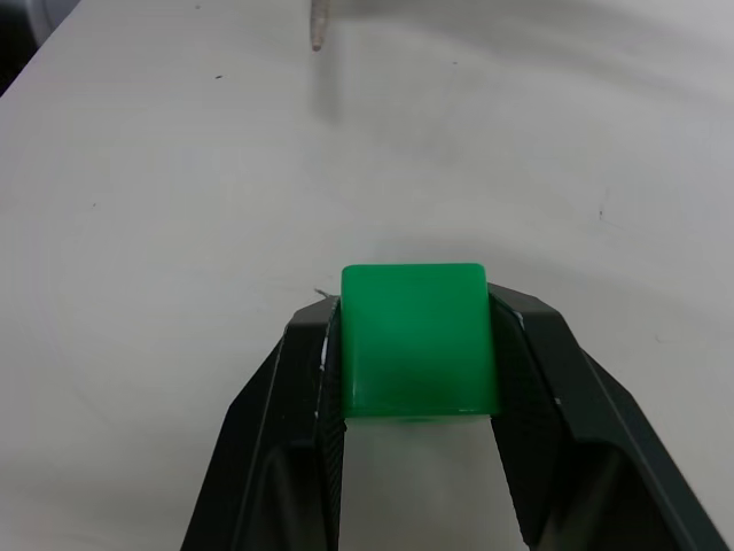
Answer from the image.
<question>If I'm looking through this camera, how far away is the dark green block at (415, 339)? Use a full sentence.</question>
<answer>The dark green block at (415, 339) is at a depth of 8.0 cm.</answer>
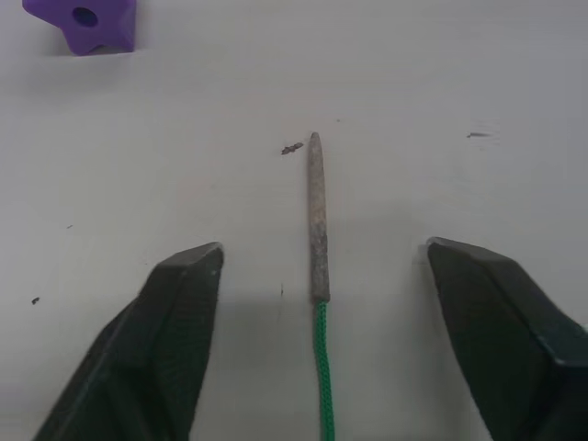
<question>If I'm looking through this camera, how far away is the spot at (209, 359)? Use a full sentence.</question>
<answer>The spot at (209, 359) is at a depth of 9.0 cm.</answer>
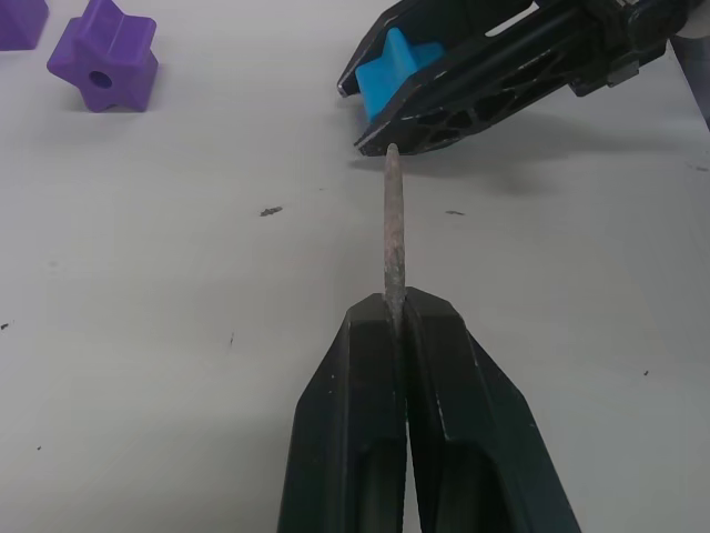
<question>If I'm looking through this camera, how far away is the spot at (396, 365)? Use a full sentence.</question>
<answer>The spot at (396, 365) is at a depth of 6.8 cm.</answer>
